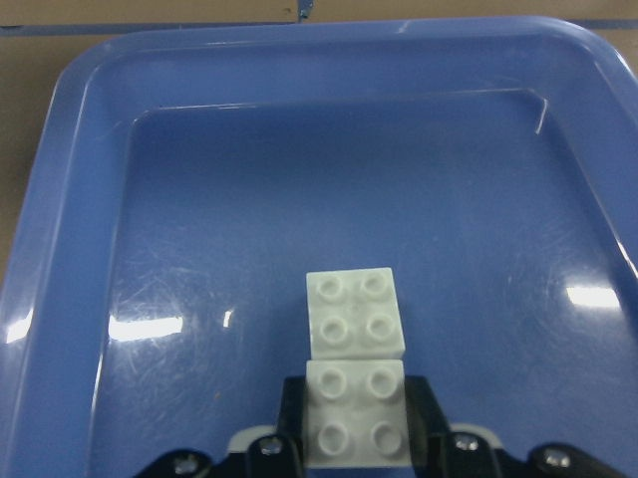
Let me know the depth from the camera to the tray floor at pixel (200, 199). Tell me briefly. 8.3 inches.
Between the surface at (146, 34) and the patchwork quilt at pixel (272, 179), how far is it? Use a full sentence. This image doesn't seem to have a patchwork quilt in it.
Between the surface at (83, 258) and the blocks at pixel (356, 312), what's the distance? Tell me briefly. Estimated: 4.3 inches.
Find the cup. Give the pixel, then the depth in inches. I can't find the cup in this picture.
